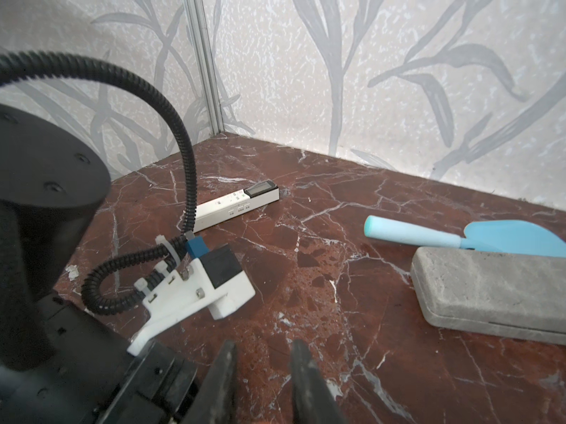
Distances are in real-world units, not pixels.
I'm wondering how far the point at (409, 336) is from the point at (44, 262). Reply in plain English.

Roughly 26.4 centimetres.

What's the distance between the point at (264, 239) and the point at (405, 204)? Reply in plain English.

It comes to 22.1 centimetres.

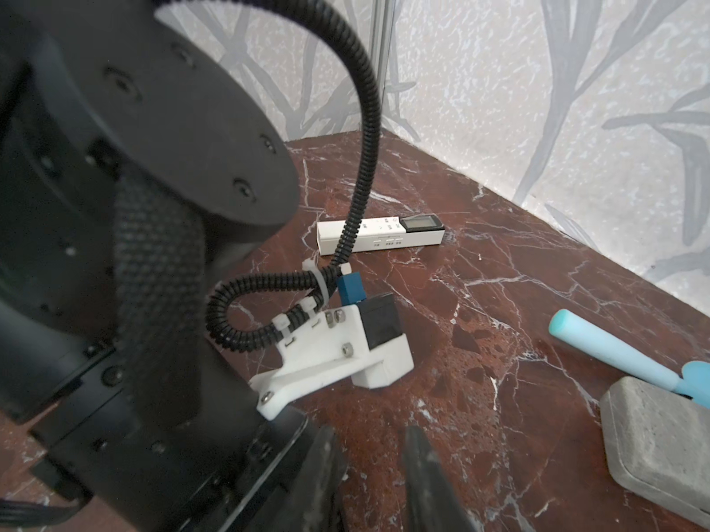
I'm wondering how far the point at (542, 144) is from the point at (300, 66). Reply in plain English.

Roughly 45.6 centimetres.

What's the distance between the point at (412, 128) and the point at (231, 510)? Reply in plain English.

It comes to 67.8 centimetres.

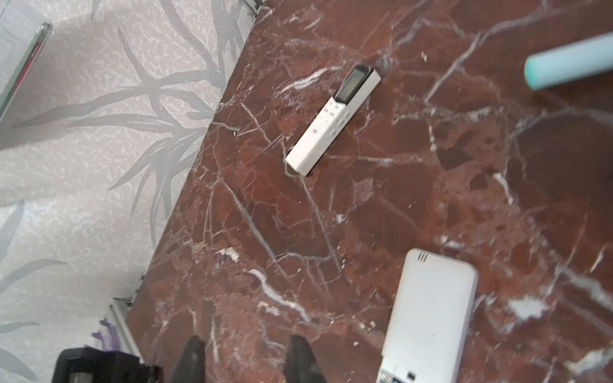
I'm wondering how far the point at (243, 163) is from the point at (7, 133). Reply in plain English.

Roughly 41.4 centimetres.

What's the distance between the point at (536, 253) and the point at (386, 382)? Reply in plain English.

It comes to 15.6 centimetres.

